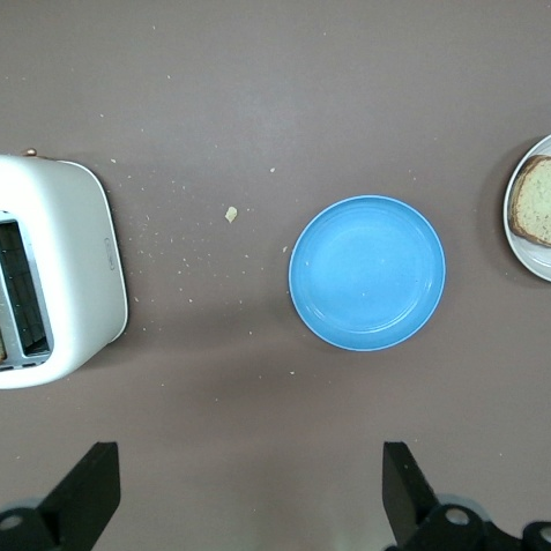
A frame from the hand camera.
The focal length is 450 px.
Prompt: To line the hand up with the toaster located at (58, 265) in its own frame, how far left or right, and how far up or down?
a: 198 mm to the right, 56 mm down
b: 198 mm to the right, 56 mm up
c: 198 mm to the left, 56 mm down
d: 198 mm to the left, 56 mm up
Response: d

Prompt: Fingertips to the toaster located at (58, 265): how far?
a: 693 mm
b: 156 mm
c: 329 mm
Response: c

